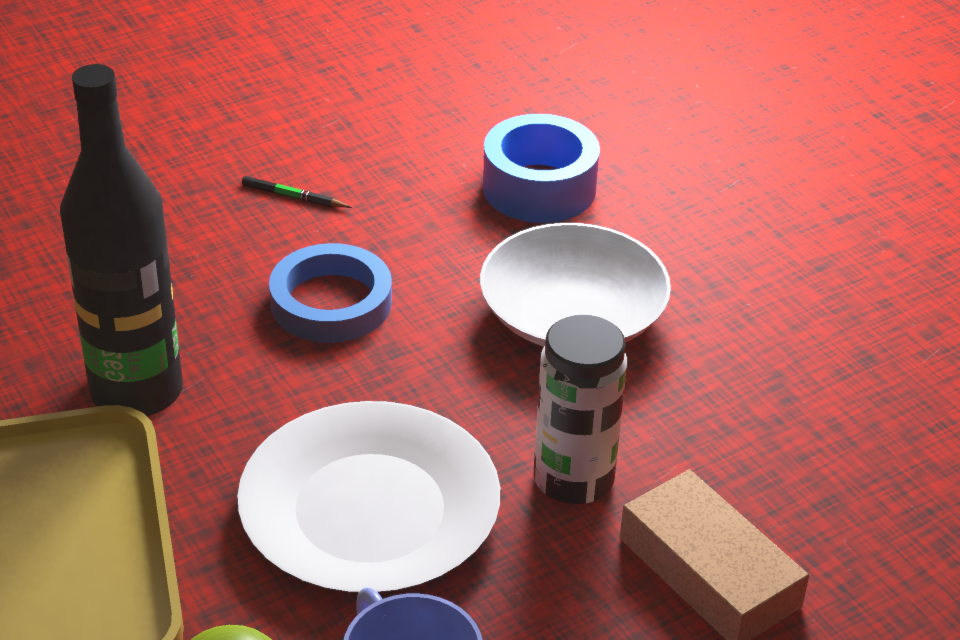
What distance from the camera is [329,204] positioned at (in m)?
1.639

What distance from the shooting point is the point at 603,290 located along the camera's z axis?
1.556 m

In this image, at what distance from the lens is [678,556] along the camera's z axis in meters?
1.279

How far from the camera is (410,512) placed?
1.350 meters

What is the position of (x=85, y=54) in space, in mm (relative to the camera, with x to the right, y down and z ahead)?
(-408, -274, 1831)

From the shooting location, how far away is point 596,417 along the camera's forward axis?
1.301 meters

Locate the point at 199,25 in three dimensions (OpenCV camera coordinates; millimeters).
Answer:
(-297, -312, 1879)

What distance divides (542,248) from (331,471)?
12.31 inches

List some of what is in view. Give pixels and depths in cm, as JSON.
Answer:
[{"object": "bottle", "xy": [118, 260], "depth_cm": 132.1}, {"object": "pencil", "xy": [292, 192], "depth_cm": 164.7}]

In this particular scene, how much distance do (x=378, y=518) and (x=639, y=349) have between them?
0.965 feet

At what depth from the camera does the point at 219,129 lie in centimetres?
173.5

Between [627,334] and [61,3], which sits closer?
[627,334]

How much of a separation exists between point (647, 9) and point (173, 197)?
1.929ft

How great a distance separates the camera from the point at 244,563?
1.313 m

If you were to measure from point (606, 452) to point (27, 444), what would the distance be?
17.96 inches

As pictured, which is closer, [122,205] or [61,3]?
[122,205]

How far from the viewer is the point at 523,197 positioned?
161.9 cm

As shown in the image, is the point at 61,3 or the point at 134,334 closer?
the point at 134,334
